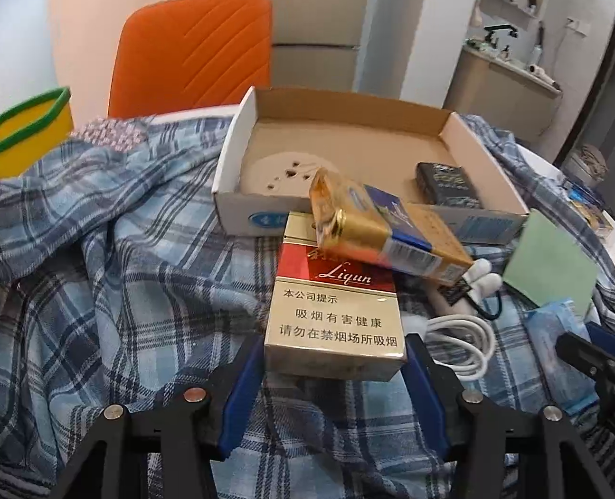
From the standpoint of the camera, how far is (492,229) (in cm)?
19.8

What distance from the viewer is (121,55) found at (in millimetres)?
425

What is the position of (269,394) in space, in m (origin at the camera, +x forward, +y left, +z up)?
(0.122, 0.019, -0.066)

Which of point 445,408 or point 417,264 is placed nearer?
point 445,408

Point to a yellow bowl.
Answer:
(23,136)

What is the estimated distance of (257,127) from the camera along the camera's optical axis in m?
0.29

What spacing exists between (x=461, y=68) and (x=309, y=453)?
1508 mm

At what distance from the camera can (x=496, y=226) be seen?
0.638ft

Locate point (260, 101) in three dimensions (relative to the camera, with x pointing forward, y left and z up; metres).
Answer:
(0.293, 0.054, 0.164)

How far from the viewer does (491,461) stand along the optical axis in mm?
42

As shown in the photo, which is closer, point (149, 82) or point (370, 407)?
point (370, 407)

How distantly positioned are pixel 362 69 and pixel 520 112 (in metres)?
0.92

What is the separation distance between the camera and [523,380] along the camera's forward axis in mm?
137

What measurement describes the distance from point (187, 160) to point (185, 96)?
361mm

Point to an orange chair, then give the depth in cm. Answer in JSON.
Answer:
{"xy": [199, 51], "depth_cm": 44.3}

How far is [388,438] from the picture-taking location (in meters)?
0.12

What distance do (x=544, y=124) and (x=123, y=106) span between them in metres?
2.02

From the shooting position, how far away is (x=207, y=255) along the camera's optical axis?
191 millimetres

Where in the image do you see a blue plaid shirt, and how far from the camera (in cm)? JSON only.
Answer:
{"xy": [118, 255], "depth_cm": 16.7}

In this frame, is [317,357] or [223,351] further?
[223,351]
